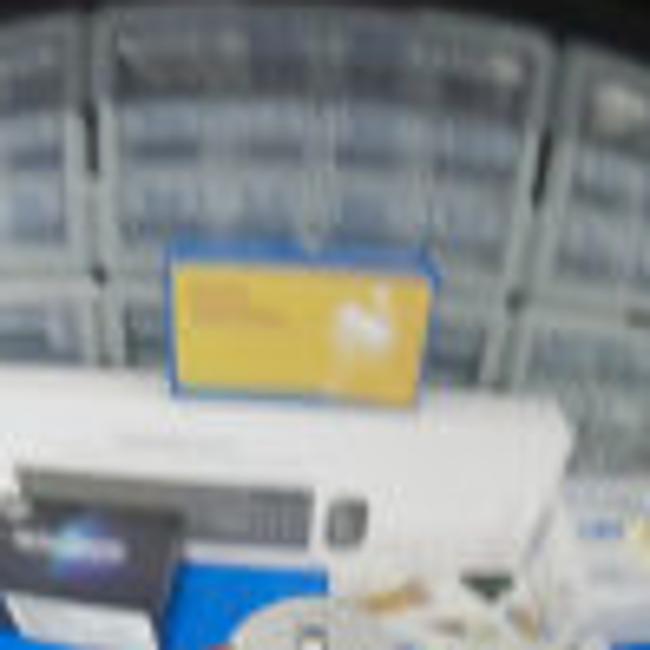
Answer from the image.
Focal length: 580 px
[INFO] viewer distance to pixel (620,554) (millimetres): 341
[INFO] Euclidean distance pixel (206,515) to pixel (515,449) (millimetres): 216
[INFO] lens-to-pixel (541,233) distance (millimetres): 363
[INFO] viewer distance to pixel (515,449) (millimetres): 360
[INFO] pixel (600,121) camera depth (millimetres): 328
